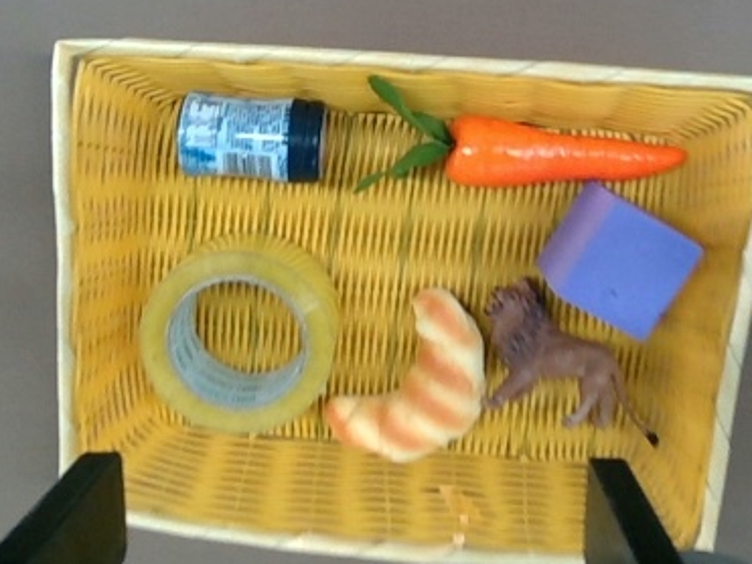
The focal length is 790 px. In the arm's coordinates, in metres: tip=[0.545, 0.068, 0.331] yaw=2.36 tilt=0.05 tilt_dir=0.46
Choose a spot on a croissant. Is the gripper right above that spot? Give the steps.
Croissant: pixel (402, 425)
Going straight down, the gripper lands at: (399, 202)
Offset right in the image ~ 0.000 m
Offset up in the image ~ -0.132 m
Image right, in the arm's axes = (cos(yaw), sin(yaw)) = (cos(2.36), sin(2.36)) = (-0.710, 0.704)
Image up, in the arm's axes = (-sin(yaw), cos(yaw)) = (-0.704, -0.710)
Move = offset right * image right + offset up * image up = 0.000 * (-0.710, 0.704) + (-0.132) * (-0.704, -0.710) = (0.093, 0.094) m
Goal = tip + move = (0.545, 0.068) + (0.093, 0.094) = (0.638, 0.162) m
Length of the move = sqrt(0.093**2 + 0.094**2) = 0.132 m
Lined up (within 0.02 m)? 0.132 >= 0.02, so no
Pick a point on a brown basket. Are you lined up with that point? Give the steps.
Brown basket: pixel (497, 500)
Going straight down, the gripper lands at: (399, 202)
Offset right in the image ~ 0.057 m
Offset up in the image ~ -0.180 m
Image right, in the arm's axes = (cos(yaw), sin(yaw)) = (cos(2.36), sin(2.36)) = (-0.710, 0.704)
Image up, in the arm's axes = (-sin(yaw), cos(yaw)) = (-0.704, -0.710)
Move = offset right * image right + offset up * image up = 0.057 * (-0.710, 0.704) + (-0.180) * (-0.704, -0.710) = (0.086, 0.168) m
Goal = tip + move = (0.545, 0.068) + (0.086, 0.168) = (0.631, 0.236) m
Length of the move = sqrt(0.086**2 + 0.168**2) = 0.189 m
Lined up (within 0.02 m)? 0.189 >= 0.02, so no
